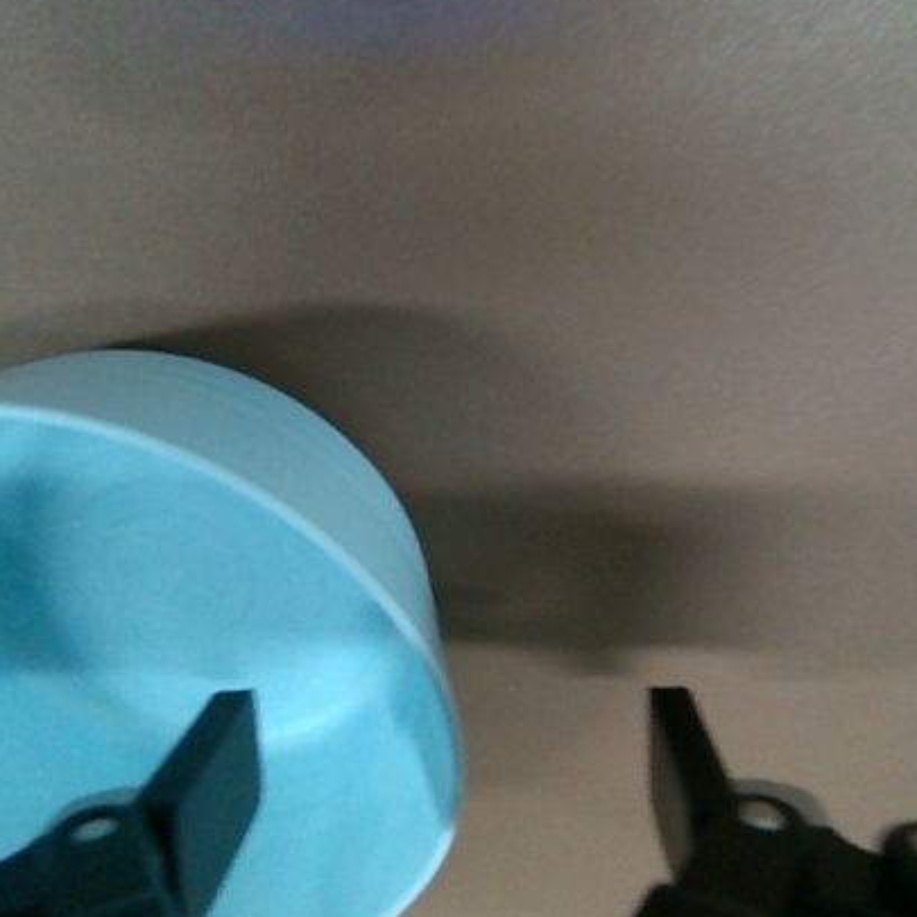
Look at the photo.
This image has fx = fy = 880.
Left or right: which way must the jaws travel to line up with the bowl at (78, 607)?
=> Left for the bowl at (78, 607).
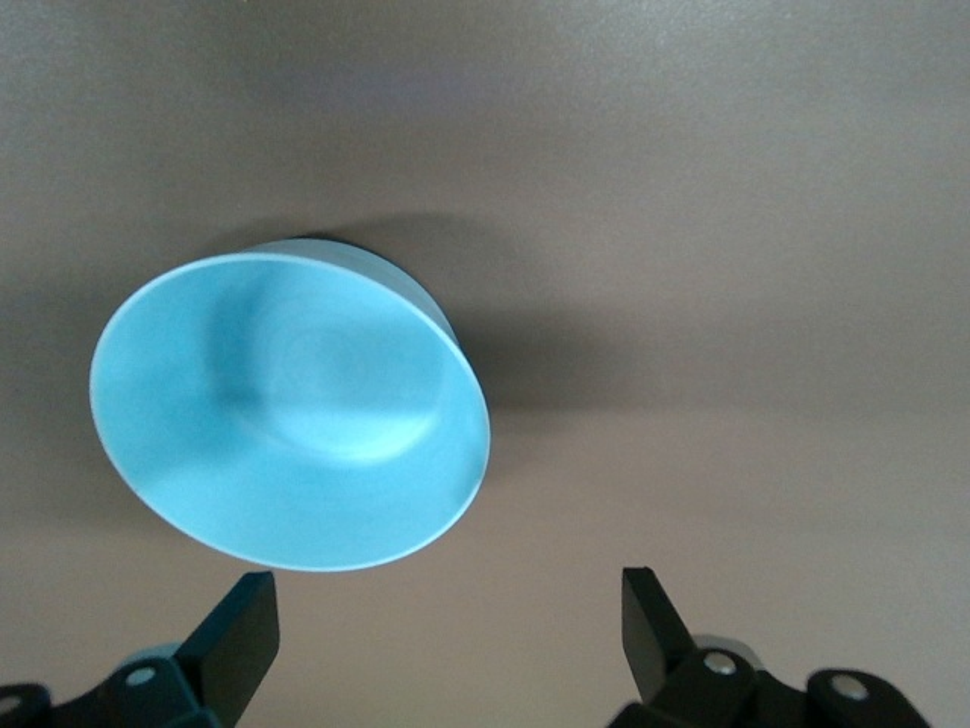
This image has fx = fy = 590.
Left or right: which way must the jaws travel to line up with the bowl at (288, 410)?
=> Left for the bowl at (288, 410).
